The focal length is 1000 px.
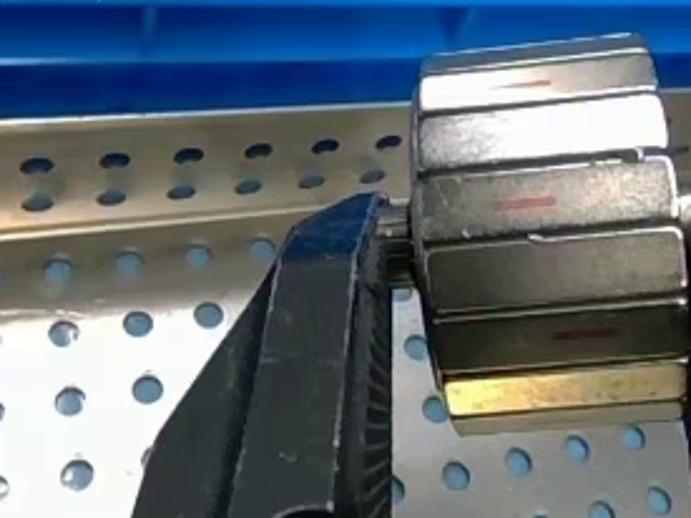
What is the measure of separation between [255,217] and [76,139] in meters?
0.050

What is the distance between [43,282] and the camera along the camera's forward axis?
8.41 inches

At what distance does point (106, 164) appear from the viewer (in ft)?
0.670

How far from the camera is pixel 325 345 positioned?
7.4 cm

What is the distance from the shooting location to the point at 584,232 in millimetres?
84

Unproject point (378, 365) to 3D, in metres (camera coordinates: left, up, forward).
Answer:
(-0.003, -0.008, 0.081)

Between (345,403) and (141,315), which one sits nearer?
(345,403)

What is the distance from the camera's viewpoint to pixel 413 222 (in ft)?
0.292

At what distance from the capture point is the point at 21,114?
21.3 centimetres

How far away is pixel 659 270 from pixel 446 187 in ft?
0.064

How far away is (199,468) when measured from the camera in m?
0.067

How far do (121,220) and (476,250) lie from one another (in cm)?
14.8

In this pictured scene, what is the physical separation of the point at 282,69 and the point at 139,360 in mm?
68

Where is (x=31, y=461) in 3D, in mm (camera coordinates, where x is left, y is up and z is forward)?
(58, -37, 198)

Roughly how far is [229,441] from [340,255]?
22 mm

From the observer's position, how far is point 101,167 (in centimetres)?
20.5

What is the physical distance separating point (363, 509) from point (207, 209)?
16.6 centimetres

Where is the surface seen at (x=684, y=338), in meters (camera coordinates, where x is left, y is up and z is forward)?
(-0.029, -0.007, 0.086)

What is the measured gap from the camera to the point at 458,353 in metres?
0.091
